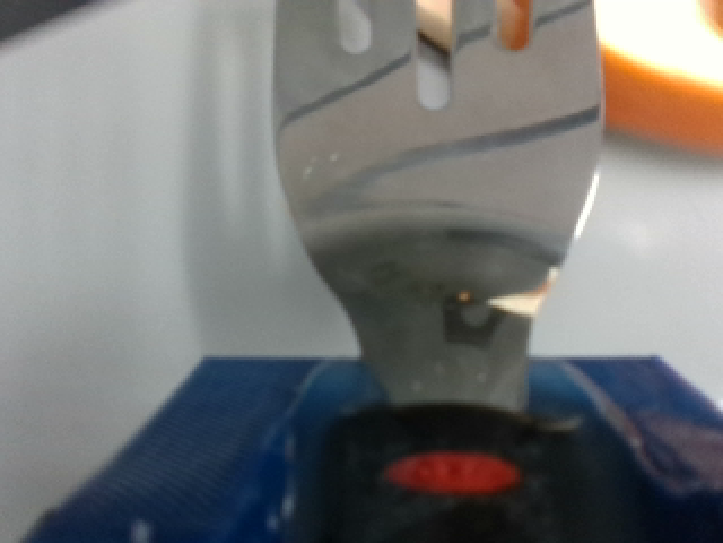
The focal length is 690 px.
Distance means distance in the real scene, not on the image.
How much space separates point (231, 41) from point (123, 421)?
98 millimetres

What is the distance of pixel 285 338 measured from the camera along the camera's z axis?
0.490 feet

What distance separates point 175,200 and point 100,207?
0.017 m

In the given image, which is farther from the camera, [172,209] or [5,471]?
[172,209]

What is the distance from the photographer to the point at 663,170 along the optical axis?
16.7 centimetres

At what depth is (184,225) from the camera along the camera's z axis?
158 millimetres

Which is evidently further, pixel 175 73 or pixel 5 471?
pixel 175 73

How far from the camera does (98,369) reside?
145 mm

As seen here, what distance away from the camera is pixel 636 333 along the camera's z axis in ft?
0.502

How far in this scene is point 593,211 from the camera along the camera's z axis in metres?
0.163

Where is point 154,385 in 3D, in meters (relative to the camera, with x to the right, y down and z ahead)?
(-0.045, 0.024, 0.144)

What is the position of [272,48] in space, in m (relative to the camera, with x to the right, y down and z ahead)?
(-0.026, -0.057, 0.178)

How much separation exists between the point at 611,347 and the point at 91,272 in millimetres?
115

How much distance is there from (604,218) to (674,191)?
0.75 inches

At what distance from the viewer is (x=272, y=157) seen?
0.166 meters

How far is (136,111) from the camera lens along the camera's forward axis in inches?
6.69

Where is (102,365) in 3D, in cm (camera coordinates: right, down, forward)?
(-5.7, 2.0, 14.6)

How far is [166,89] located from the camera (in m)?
0.173

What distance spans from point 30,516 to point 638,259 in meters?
0.139

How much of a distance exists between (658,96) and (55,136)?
0.137 meters

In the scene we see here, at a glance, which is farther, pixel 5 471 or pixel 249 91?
pixel 249 91
